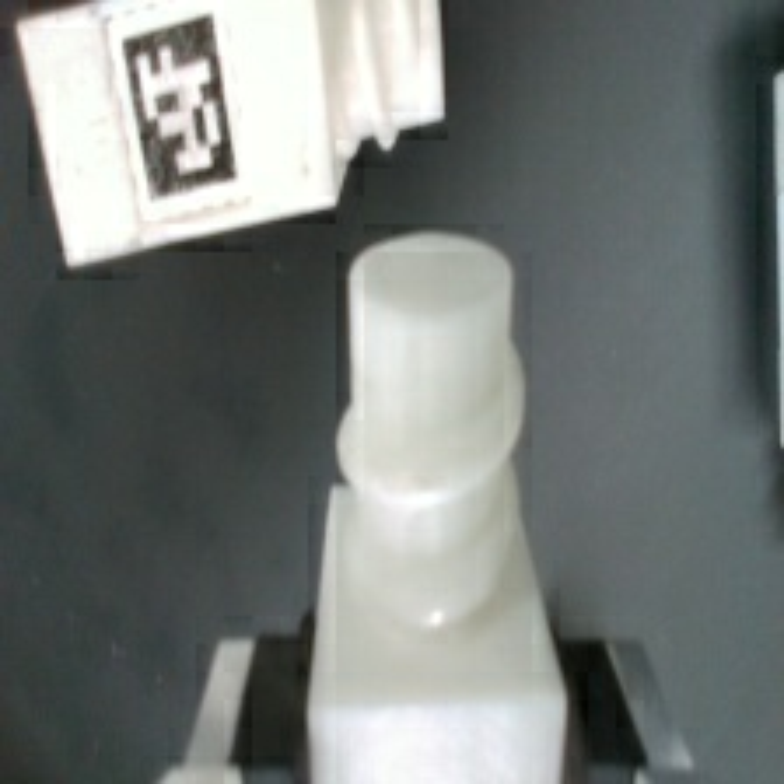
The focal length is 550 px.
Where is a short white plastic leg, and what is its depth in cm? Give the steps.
Location: (162, 120)
Endpoints: (45, 143), (438, 58)
Apparent size = √((438 - 45)² + (143 - 58)²) = 402 px
Actual size ≈ 8.6 cm
Depth = focal length · actual size / apparent size = 550 · 8.6 / 402 = 11.8 cm
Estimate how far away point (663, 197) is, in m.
0.152
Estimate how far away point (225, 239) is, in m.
0.157
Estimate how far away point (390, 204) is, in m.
0.154
